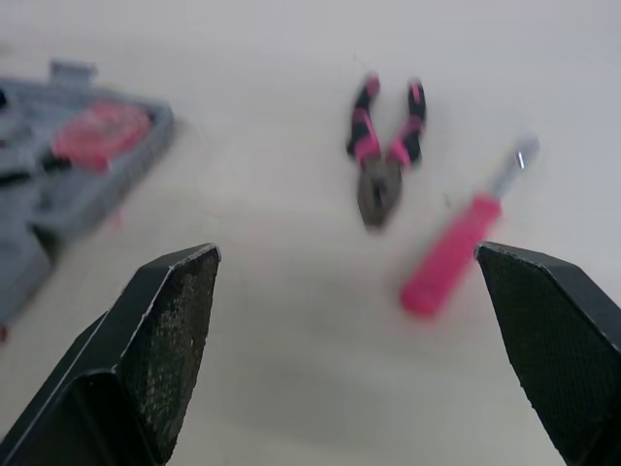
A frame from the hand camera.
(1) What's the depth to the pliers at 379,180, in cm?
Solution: Estimated at 24.0cm.
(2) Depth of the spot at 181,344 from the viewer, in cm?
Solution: Its depth is about 7.3cm.
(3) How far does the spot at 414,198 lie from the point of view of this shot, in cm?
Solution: Estimated at 23.7cm.
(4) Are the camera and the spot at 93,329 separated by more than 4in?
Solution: no
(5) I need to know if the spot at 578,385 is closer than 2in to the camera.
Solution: no
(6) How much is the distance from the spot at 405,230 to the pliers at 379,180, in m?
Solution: approx 0.038m
